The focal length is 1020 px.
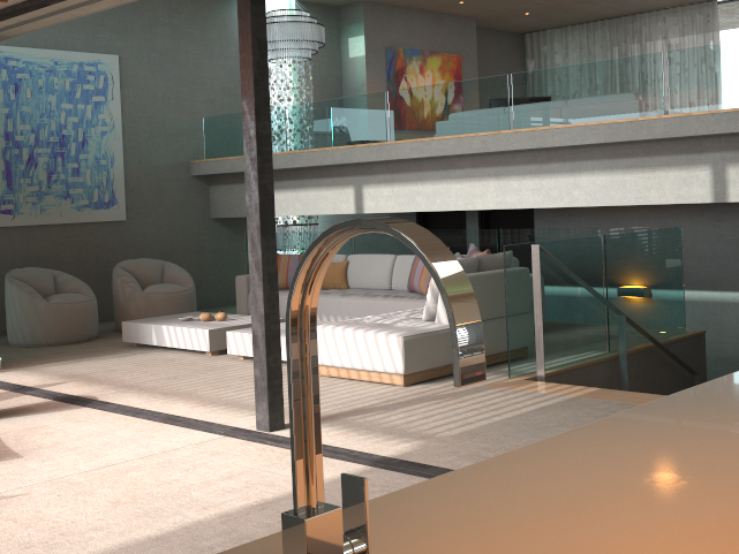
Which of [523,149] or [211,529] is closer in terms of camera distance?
[211,529]

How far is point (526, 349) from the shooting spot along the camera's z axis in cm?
766

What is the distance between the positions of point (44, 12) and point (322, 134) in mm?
4390

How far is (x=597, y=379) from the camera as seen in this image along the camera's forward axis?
8.16m

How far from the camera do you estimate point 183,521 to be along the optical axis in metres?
4.59

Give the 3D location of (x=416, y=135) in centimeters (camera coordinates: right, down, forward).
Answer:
(51, -152, 1084)

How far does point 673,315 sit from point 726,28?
11.5 meters

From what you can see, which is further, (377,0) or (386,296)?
(377,0)

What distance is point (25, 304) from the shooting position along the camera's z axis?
1052cm

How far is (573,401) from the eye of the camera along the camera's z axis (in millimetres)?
6600

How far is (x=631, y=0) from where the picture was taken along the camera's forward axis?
15632 millimetres

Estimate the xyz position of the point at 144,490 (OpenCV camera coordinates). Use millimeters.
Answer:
(-1102, 1042, 5120)

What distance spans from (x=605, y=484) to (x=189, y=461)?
14.1 ft

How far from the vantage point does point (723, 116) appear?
8186 mm

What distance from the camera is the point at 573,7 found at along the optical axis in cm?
1604

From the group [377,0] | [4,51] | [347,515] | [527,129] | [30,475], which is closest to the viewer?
[347,515]

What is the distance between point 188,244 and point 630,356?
22.2 ft

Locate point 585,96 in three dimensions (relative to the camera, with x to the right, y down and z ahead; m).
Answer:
(2.00, -1.68, 9.33)

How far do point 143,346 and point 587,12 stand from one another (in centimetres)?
994

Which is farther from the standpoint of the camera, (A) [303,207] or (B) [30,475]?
(A) [303,207]

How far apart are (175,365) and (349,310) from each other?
6.51 feet

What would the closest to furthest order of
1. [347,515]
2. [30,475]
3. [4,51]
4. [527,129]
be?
[347,515] → [30,475] → [527,129] → [4,51]

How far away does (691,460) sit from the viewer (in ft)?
5.63
